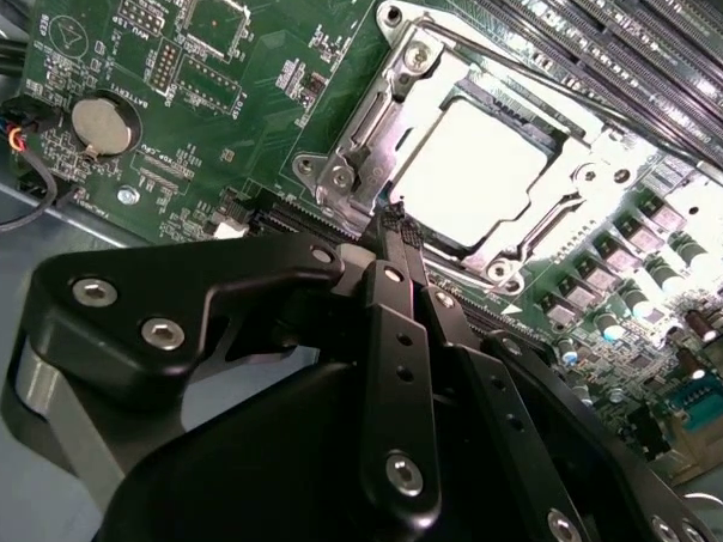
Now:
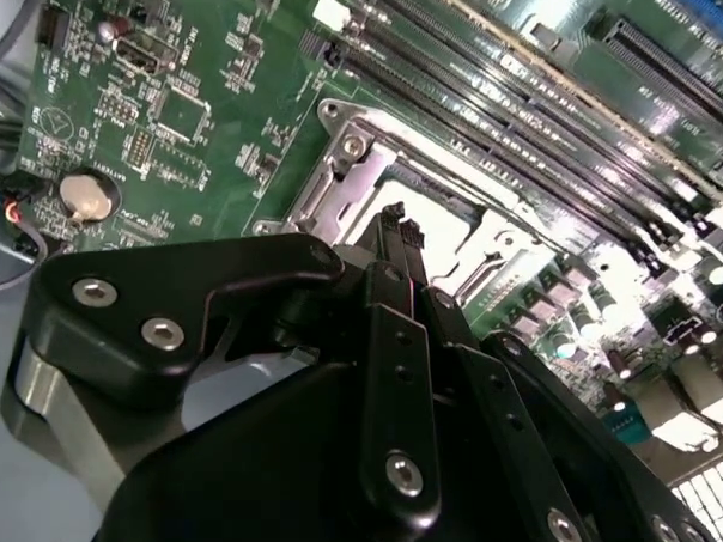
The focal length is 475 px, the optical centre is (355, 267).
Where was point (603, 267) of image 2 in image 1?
[692, 210]
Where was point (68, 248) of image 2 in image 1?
[80, 191]
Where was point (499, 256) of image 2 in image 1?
[577, 195]
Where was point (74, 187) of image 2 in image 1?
[88, 113]
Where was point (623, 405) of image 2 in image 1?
[702, 372]
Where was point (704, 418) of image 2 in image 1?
out of view
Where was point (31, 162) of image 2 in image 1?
[38, 85]
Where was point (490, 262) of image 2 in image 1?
[565, 203]
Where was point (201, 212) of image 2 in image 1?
[233, 146]
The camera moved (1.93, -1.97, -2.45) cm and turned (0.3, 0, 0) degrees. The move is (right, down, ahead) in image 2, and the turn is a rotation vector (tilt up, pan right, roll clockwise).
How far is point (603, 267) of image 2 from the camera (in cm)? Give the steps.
Match in image 1: (692, 210)
Lens distortion: small
Without the rotation = (692, 210) rotated by (-0.3, 0, 0) degrees = (692, 213)
Disparity in x = 692 - 603 = 89 px
Pixels from centre = 692 - 355 = 337 px
Depth = (focal length · move right - pixels from centre · move ahead) / disparity = (475 · 1.93 - 337 · (-2.45)) / 89 = (916.75 - (-825.65)) / 89 = 1742.4 / 89 = 19.6 cm
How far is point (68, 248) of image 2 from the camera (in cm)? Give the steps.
Match in image 1: (80, 191)
Lens distortion: small
Without the rotation = (80, 191) rotated by (-0.3, 0, 0) degrees = (80, 194)
Disparity in y = 194 - 248 = -54 px
Pixels from centre = 194 - 267 = -73 px
Depth = (focal length · move down - pixels from centre · move ahead) / disparity = (475 · (-1.97) - (-73) · (-2.45)) / (-54) = (-935.75 - 178.85) / (-54) = -1114.6 / (-54) = 20.6 cm
